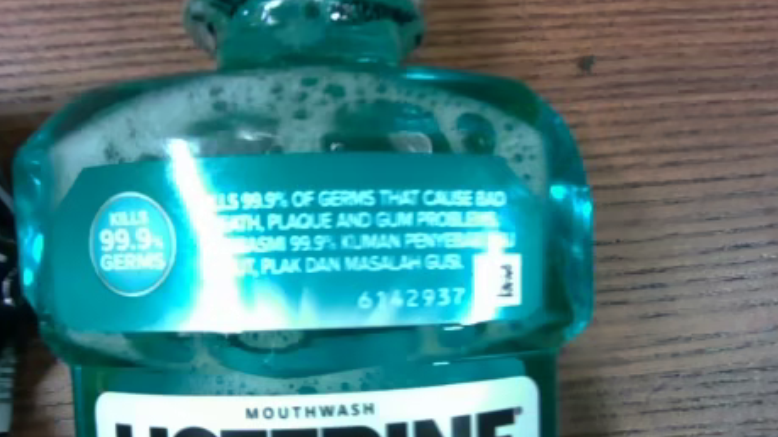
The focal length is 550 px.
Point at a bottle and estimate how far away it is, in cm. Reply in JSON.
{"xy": [302, 214], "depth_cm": 6.1}
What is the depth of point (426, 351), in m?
0.07
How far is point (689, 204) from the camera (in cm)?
10.5
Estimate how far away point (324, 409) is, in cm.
6.3
